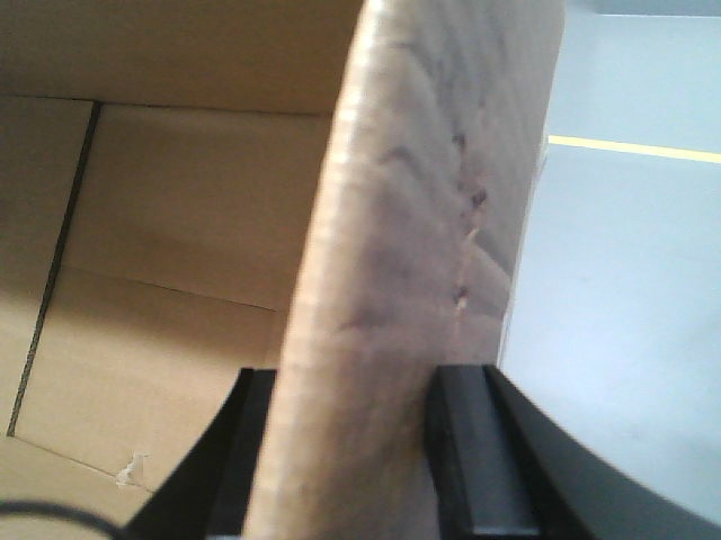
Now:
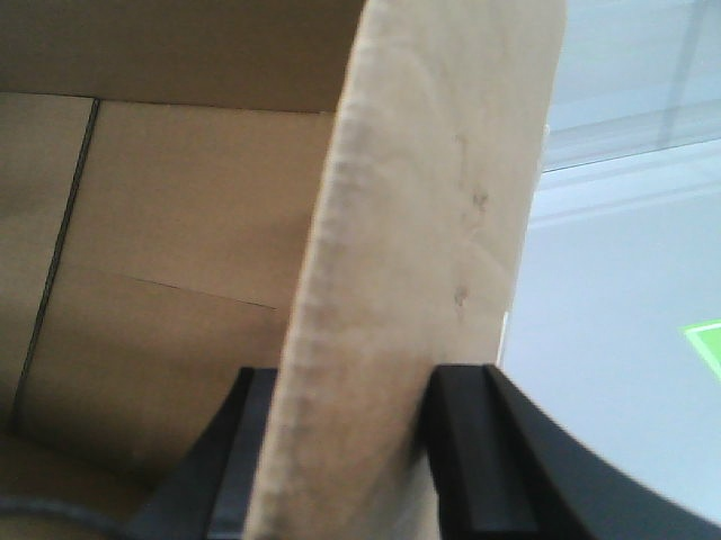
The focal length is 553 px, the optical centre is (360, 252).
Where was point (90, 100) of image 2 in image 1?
[90, 104]
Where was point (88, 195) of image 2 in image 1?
[88, 197]
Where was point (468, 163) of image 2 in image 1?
[465, 162]
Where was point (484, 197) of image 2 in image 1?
[483, 197]
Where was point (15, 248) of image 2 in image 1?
[15, 250]
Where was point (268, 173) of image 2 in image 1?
[268, 175]
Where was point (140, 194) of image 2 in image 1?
[140, 195]
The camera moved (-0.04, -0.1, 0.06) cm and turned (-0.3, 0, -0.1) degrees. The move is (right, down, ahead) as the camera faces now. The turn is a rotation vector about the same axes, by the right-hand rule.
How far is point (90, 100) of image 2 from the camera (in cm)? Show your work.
Same point in image 1: (90, 104)
Lens distortion: small
With the camera's turn undone = (90, 104) rotated by (0.3, 0, 0.1) degrees = (90, 100)
Parallax in x = 90 - 90 = 0 px, too small to triangulate
Depth by eye ≈ 41.8 cm
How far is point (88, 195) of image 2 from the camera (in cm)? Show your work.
Same point in image 1: (88, 197)
Lens distortion: small
With the camera's turn undone = (88, 197) rotated by (0.3, 0, 0.1) degrees = (88, 194)
Parallax in y = 194 - 195 = -1 px, too small to triangulate
Depth by eye ≈ 41.7 cm
